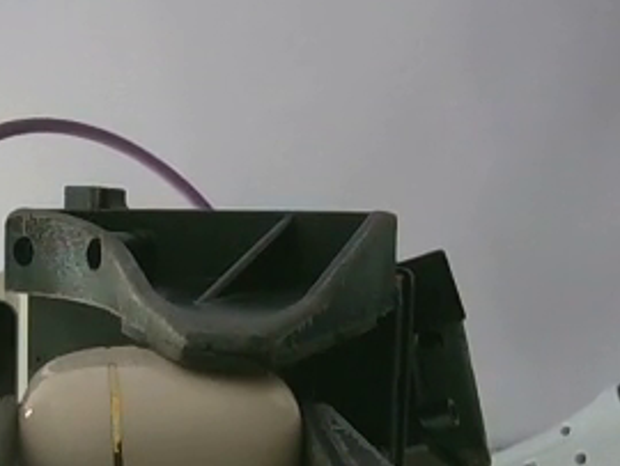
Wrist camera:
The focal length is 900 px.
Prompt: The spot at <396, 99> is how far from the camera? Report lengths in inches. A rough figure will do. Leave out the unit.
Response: 27

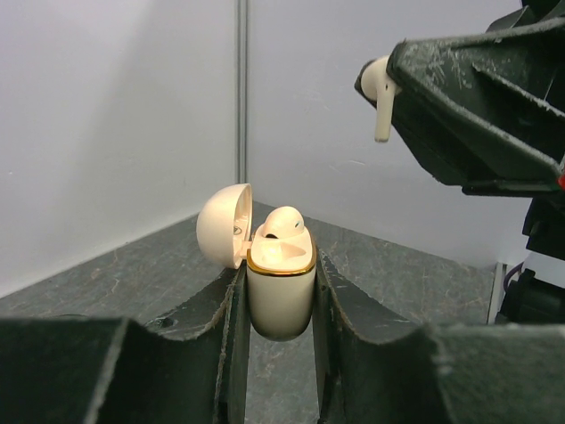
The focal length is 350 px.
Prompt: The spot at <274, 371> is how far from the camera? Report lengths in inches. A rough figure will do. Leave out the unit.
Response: 19

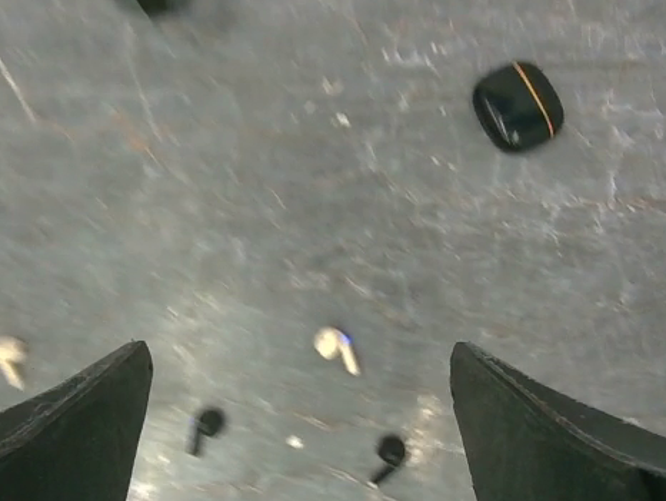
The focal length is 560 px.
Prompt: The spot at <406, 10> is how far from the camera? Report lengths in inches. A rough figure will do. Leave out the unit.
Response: 15

